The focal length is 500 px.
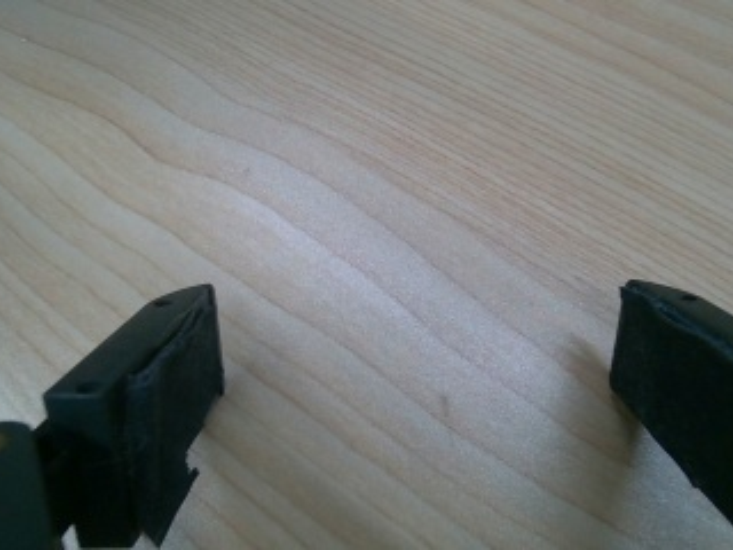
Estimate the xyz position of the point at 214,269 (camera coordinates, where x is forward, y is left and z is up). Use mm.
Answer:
(114, 35, 1)

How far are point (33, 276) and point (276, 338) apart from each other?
58 millimetres

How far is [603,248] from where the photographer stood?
116 mm

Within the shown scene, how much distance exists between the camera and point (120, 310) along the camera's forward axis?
4.29 inches

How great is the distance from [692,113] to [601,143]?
0.100ft

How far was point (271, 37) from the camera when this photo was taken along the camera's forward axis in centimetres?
15.1

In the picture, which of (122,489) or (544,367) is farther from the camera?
(544,367)

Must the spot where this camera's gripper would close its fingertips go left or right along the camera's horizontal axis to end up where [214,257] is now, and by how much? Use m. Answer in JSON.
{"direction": "left", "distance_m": 0.046}

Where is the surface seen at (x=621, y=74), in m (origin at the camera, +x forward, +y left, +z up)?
(0.144, -0.075, 0.059)

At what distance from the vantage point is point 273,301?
11.0cm

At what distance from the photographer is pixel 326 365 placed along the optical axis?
103 millimetres

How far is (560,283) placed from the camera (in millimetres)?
112

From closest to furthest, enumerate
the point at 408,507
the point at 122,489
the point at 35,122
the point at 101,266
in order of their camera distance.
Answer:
the point at 122,489, the point at 408,507, the point at 101,266, the point at 35,122

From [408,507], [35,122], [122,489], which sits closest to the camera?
[122,489]

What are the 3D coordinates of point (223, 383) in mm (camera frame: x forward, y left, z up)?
(101, 29, -22)

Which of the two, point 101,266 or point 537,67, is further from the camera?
point 537,67

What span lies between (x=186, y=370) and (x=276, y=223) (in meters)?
0.052

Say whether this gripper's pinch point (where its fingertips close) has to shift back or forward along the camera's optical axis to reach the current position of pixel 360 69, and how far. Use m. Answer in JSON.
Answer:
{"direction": "forward", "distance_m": 0.032}

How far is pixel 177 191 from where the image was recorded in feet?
0.407

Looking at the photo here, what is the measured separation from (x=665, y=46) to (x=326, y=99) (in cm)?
10.5

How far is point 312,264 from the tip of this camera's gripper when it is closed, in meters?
0.025

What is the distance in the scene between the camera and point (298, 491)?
0.092 m

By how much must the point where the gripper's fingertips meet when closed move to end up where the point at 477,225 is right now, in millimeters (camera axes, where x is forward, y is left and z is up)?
(7, -16, 20)

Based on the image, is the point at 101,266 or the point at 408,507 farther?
the point at 101,266

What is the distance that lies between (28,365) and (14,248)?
0.031 meters

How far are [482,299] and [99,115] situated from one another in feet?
0.370

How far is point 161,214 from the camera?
0.396ft
